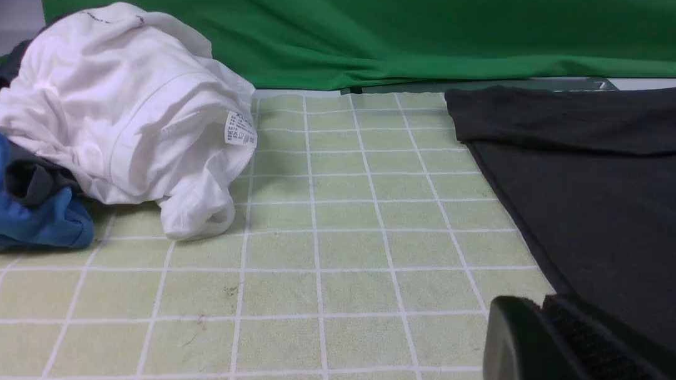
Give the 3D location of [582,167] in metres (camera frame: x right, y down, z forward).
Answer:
(0.200, -0.019, 0.472)

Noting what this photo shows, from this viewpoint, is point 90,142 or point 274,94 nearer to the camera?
point 90,142

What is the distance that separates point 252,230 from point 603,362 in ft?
1.018

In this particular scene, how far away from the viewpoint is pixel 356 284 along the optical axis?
13.57 inches

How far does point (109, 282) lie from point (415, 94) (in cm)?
37.0

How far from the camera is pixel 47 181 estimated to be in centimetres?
34.8

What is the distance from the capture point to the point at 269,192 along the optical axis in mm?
429

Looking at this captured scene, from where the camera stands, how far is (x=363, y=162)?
47.2cm

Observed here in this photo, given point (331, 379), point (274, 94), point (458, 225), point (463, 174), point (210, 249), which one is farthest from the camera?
point (274, 94)

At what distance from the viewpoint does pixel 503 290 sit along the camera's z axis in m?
0.345

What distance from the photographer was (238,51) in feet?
2.072

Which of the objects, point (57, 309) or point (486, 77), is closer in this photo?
point (57, 309)

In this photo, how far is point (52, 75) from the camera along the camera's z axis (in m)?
0.386

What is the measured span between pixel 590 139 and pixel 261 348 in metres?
0.355

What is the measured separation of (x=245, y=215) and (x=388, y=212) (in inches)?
4.06

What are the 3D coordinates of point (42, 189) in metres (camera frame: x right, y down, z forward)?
(-0.182, 0.000, 0.343)

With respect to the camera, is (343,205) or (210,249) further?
(343,205)

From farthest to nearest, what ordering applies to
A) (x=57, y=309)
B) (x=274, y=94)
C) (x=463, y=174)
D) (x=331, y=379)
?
1. (x=274, y=94)
2. (x=463, y=174)
3. (x=57, y=309)
4. (x=331, y=379)

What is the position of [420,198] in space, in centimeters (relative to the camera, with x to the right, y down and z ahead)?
(6.2, 0.6, 42.9)

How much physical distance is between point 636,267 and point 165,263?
0.968 feet

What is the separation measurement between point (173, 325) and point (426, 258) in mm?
162

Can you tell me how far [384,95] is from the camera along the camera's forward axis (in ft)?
1.927

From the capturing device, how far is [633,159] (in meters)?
0.486
